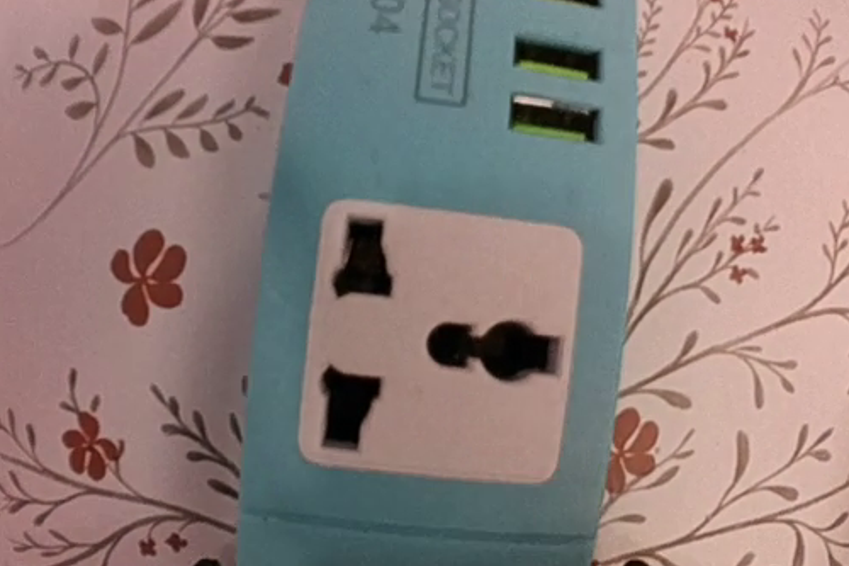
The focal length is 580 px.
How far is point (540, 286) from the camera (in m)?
0.073
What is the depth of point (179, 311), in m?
0.101
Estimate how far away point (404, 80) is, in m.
0.073
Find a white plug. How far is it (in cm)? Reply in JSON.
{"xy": [437, 371], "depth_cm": 7.2}
